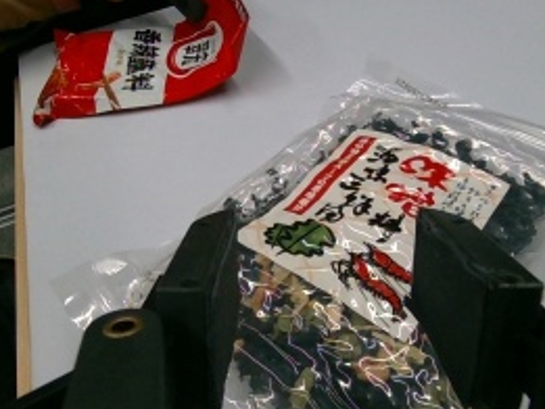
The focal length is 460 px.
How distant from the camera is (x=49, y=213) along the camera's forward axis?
0.312 metres

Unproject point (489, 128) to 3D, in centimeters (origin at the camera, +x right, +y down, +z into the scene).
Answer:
(14.1, -4.9, 28.9)

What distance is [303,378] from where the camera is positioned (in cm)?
18.0

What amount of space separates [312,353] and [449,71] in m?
0.269

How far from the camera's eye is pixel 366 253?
0.216 meters

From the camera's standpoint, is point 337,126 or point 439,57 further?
point 439,57

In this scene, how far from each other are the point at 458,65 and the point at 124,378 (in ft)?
1.219

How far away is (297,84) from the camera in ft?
1.234

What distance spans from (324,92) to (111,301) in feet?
0.749

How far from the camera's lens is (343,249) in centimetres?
21.9

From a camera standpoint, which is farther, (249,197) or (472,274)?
(249,197)

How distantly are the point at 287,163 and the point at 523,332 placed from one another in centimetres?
22.1

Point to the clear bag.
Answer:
[389, 224]

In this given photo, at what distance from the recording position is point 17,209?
331 millimetres

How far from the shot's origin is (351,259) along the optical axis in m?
0.213

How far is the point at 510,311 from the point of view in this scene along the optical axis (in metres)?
0.071

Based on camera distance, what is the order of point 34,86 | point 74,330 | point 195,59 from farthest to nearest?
1. point 34,86
2. point 195,59
3. point 74,330

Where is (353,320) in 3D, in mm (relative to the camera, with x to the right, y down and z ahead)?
(35, 49, 191)
